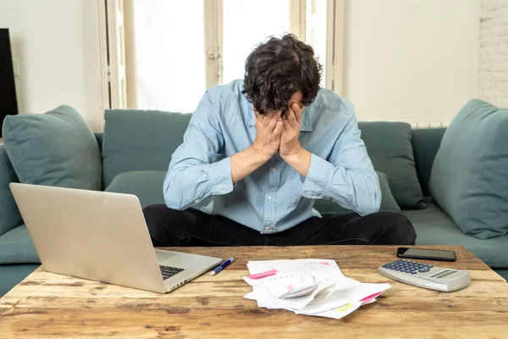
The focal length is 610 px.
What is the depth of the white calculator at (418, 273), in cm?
133.1
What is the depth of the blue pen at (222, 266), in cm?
143.3
